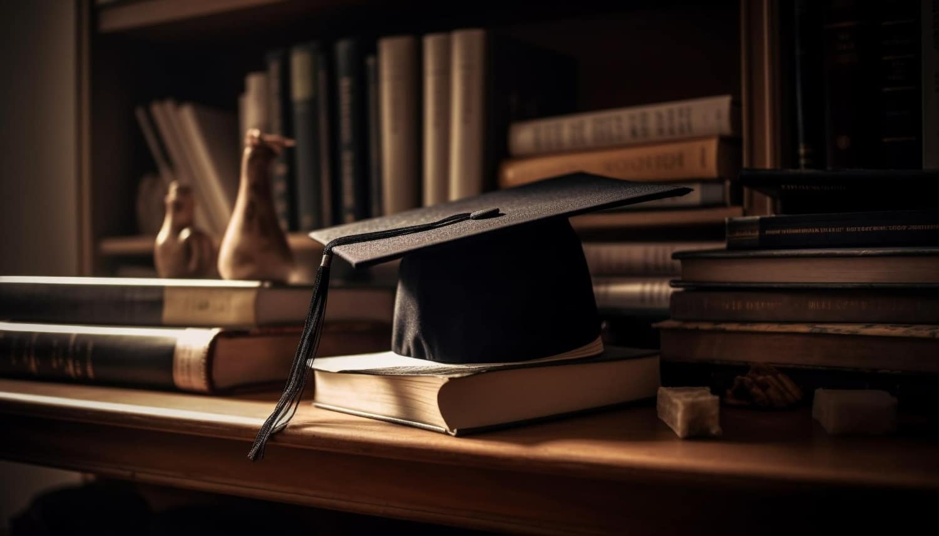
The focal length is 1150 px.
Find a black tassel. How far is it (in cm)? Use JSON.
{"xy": [317, 325], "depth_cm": 88.0}
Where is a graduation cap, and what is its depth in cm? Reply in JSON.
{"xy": [474, 278], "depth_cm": 86.3}
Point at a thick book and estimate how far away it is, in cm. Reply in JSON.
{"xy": [482, 389], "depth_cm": 81.8}
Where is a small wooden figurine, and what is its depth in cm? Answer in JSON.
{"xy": [255, 217], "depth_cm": 115.3}
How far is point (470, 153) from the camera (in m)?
1.199
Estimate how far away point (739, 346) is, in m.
0.942
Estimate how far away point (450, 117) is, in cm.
122.6
